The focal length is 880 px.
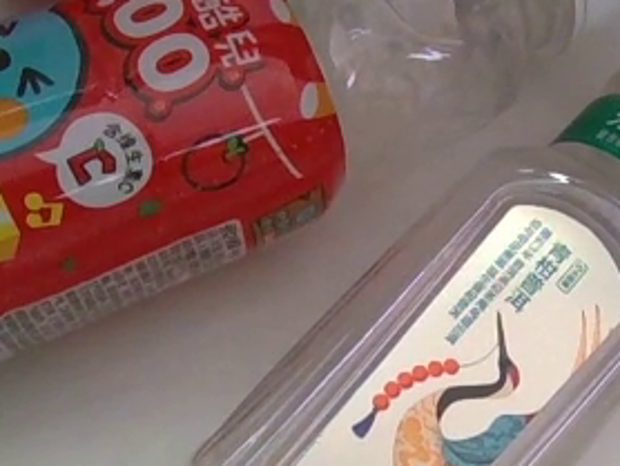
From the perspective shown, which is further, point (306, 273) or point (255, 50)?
point (306, 273)

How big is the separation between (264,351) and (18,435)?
5.9 centimetres

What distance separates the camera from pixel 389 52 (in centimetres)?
18.9

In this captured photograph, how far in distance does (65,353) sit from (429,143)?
9.8 centimetres

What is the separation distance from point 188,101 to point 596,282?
8.5 cm

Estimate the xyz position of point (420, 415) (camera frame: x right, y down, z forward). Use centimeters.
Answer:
(2.0, 3.3, 15.7)

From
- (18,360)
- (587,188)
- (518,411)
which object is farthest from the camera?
(18,360)

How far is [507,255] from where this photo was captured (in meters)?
0.169

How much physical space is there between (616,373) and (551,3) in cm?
9.2

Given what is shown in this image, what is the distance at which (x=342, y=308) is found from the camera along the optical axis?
171 millimetres

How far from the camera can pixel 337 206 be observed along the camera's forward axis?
0.755 feet

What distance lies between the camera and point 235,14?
17.6 cm

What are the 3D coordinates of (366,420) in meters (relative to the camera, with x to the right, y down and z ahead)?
(0.010, 0.034, 0.156)

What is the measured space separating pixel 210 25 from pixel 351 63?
0.097ft

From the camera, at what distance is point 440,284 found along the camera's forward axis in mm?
167

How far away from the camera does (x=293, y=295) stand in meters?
0.222

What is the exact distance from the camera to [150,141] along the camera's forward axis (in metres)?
0.168

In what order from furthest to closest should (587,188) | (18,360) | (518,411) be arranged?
(18,360)
(587,188)
(518,411)

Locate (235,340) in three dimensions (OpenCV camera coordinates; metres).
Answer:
(-0.018, 0.026, 0.217)

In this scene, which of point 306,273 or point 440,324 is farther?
point 306,273

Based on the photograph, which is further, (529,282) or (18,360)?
(18,360)

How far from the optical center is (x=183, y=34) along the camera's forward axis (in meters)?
0.173

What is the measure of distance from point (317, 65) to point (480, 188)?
0.133 ft
